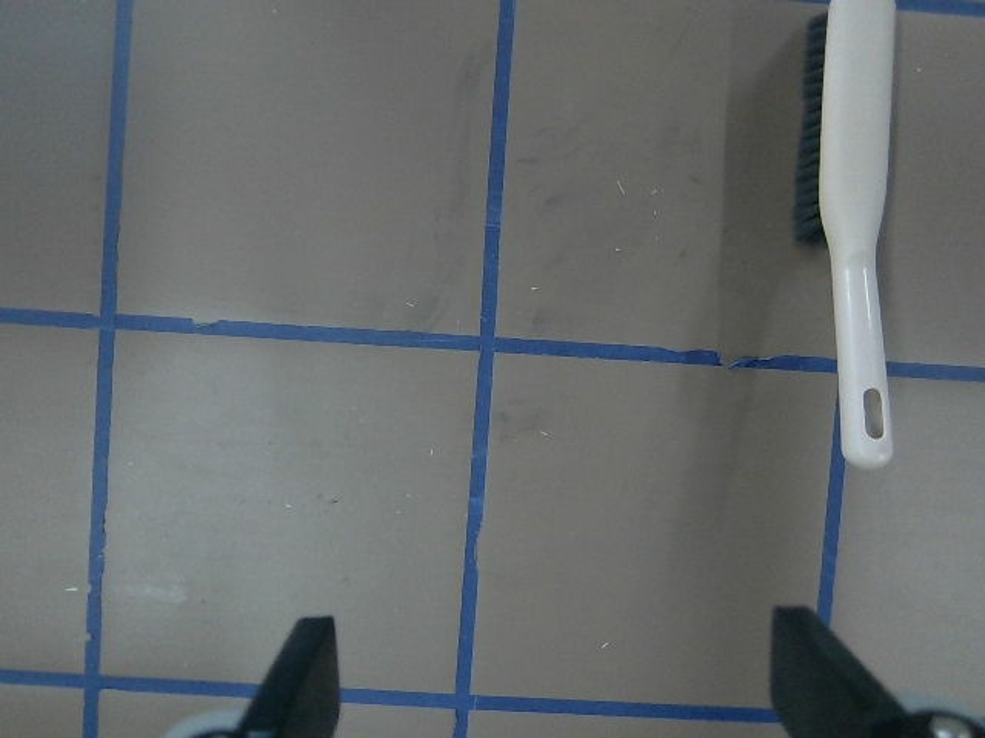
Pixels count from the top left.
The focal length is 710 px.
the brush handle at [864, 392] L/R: right
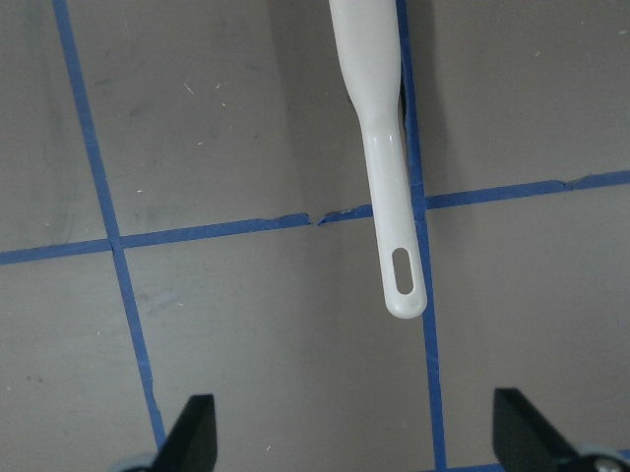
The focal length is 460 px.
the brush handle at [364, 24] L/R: right
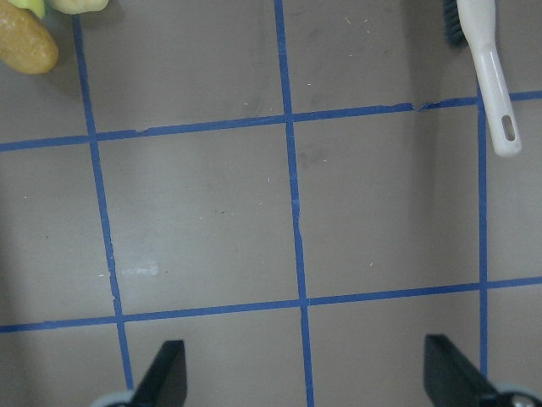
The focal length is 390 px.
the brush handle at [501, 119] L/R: right
